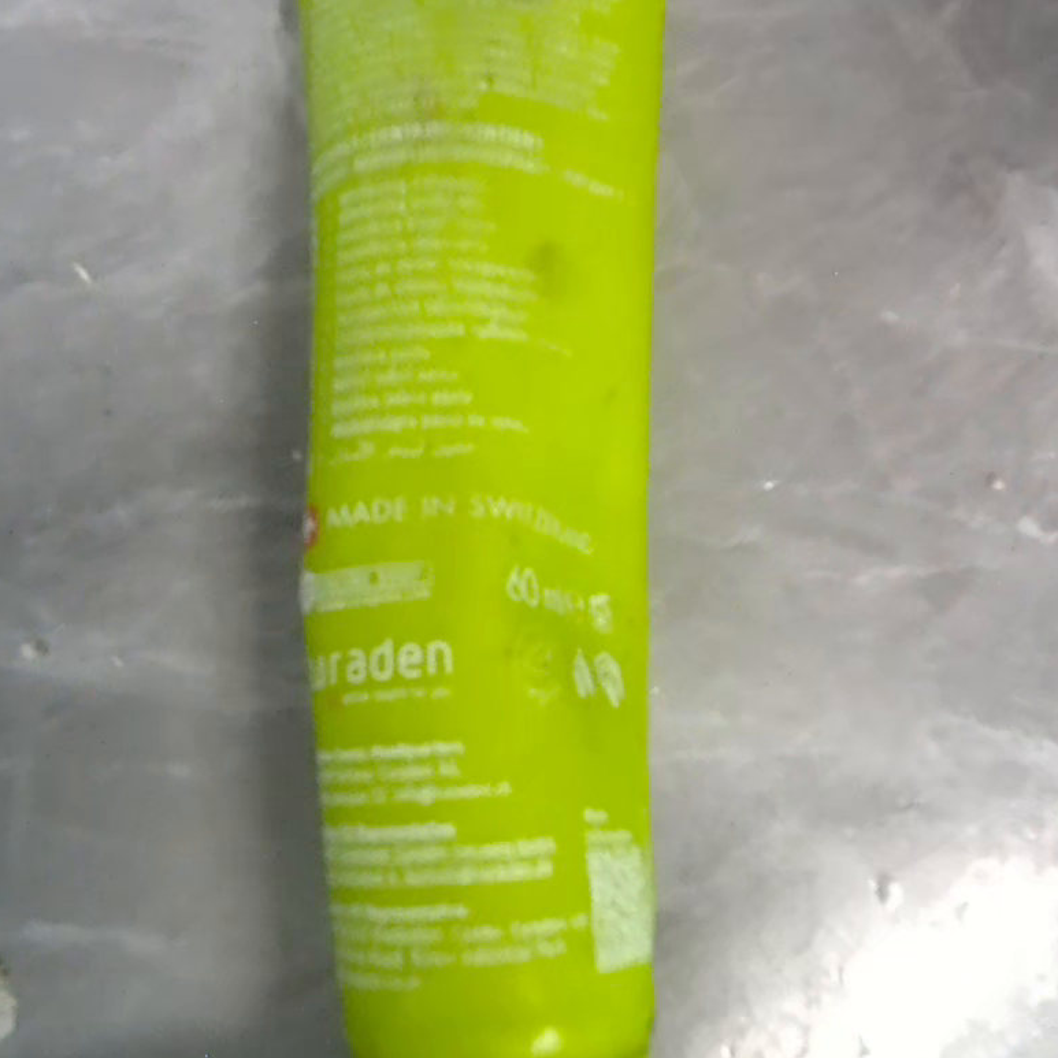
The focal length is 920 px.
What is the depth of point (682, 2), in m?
0.118
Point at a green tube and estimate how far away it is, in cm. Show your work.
Position in the image: (483, 501)
Edges: (303, 621), (649, 615)
Size in pixels = sqrt((649 - 303)^2 + (621 - 615)^2) = 346 px
True size ≈ 3.4 cm
Depth = focal length * true size / size in pixels = 920 * 3.4 / 346 = 9.0 cm
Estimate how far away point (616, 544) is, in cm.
9.1
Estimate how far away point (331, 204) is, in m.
0.094
